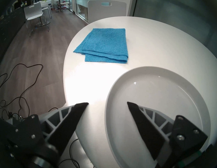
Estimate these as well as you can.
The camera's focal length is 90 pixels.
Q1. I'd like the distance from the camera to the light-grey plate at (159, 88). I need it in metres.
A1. Maybe 0.154 metres.

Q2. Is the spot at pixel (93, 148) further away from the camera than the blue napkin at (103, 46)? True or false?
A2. false

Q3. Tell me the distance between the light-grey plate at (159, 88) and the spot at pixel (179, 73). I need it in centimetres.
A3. Best guess: 10.2 centimetres.

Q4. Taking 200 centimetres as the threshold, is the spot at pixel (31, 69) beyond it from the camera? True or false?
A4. false

